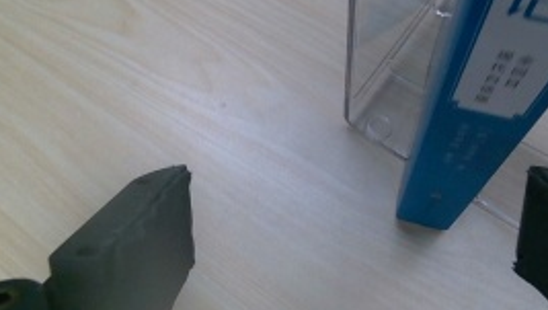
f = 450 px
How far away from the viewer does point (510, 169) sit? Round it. 23 centimeters.
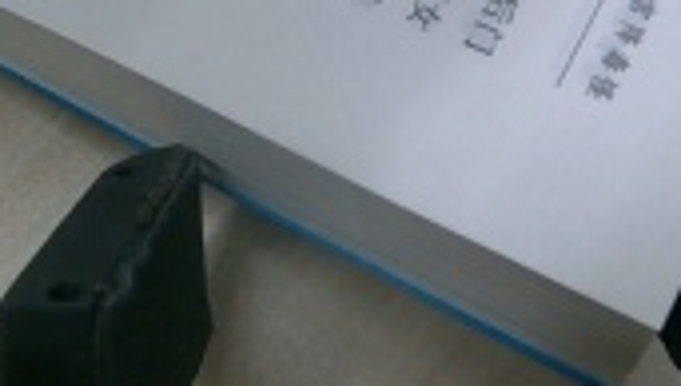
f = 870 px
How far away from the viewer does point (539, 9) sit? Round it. 9 centimeters.
